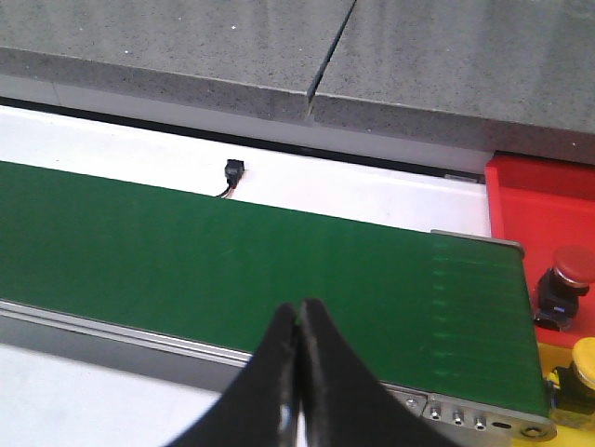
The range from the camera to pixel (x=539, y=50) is 624 millimeters.
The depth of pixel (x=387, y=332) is 332 millimeters.
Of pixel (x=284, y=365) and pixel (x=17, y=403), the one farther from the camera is pixel (x=17, y=403).
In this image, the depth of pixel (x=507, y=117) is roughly 498 millimeters.
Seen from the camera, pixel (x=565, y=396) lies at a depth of 336 millimeters.
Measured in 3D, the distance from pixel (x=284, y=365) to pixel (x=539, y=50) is 681 millimeters.
